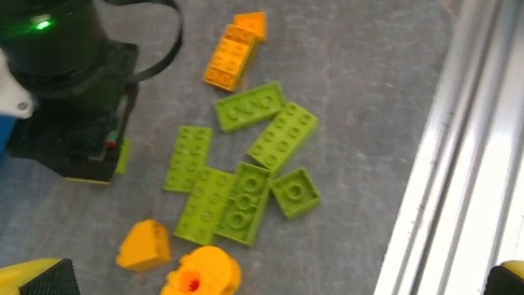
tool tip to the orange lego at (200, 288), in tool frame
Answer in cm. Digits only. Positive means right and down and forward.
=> -6.0, 17.7, 16.0
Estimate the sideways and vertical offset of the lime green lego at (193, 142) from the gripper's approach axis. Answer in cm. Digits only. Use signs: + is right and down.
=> -8.3, 11.8
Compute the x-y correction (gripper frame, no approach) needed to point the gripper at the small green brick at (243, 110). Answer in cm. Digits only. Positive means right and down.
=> -3.6, 9.4
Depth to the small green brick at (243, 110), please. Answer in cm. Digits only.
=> 40.5
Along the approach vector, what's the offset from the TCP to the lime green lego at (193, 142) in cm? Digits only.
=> 28.0
